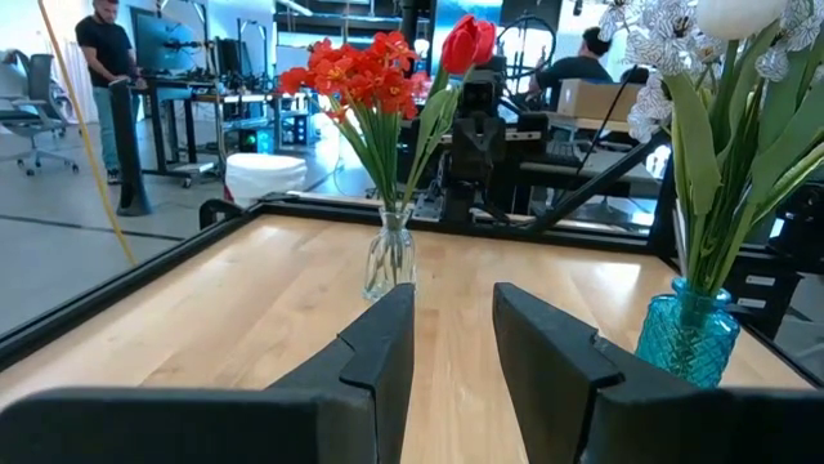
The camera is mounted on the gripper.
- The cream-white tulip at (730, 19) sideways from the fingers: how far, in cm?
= right 15.1
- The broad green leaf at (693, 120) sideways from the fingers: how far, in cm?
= right 14.4
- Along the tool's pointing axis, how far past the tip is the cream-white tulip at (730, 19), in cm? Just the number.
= 14.1
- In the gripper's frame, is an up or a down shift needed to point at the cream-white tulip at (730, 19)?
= up
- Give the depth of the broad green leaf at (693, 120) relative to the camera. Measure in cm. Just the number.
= 23.0
